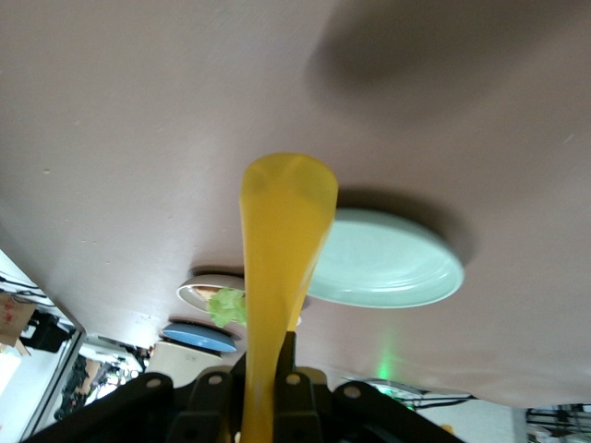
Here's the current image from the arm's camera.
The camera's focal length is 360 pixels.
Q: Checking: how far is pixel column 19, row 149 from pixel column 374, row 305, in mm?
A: About 399 millimetres
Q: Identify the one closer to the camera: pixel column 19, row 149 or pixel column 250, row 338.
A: Pixel column 250, row 338
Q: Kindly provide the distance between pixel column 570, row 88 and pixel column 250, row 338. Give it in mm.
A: About 190 millimetres
